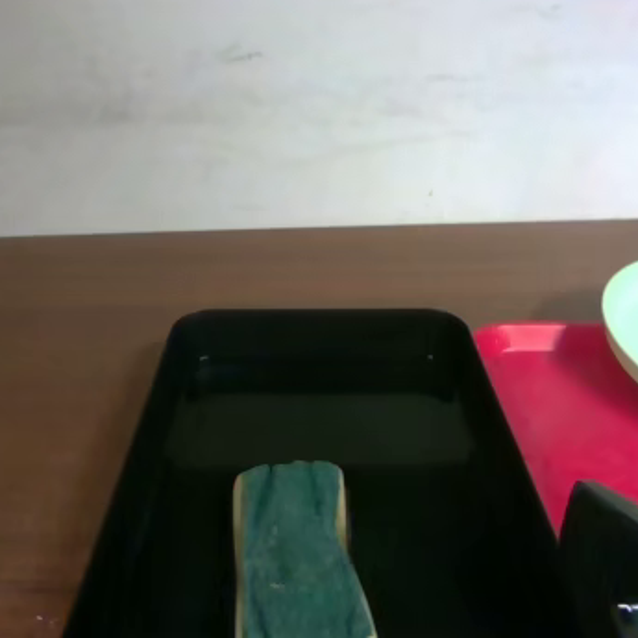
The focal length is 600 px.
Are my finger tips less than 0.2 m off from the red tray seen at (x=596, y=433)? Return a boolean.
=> False
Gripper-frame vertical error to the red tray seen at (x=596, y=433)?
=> Down: 0.146 m
